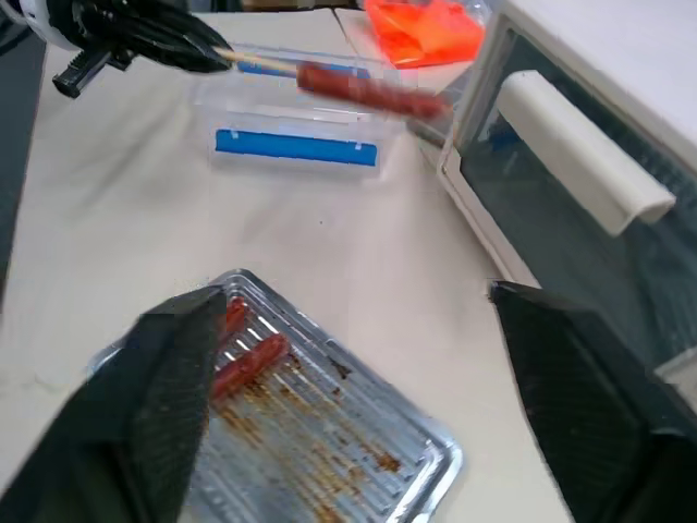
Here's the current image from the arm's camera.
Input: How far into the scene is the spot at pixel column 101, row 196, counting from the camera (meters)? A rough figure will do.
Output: 0.39 meters, roughly.
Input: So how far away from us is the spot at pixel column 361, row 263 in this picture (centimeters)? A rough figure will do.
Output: The depth is 38 centimeters.
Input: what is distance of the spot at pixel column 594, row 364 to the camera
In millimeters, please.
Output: It's about 64 millimeters away.
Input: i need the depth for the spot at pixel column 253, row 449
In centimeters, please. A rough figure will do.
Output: Maybe 27 centimeters.
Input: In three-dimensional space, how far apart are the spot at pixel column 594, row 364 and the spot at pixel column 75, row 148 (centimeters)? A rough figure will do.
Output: Somewhere around 49 centimeters.
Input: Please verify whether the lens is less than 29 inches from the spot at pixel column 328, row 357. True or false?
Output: true
